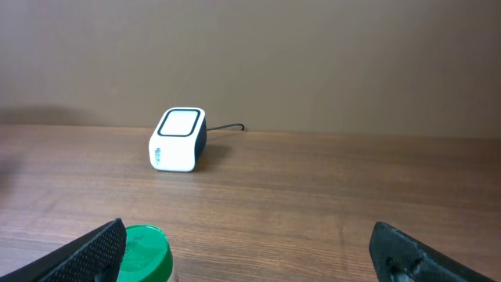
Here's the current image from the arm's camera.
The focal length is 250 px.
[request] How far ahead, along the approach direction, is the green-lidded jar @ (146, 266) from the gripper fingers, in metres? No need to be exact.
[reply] 0.07 m.
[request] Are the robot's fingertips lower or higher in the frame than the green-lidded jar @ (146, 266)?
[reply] Higher.
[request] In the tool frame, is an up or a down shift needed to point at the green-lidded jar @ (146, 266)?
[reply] Down.
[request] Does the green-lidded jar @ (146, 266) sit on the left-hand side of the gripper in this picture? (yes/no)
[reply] Yes.
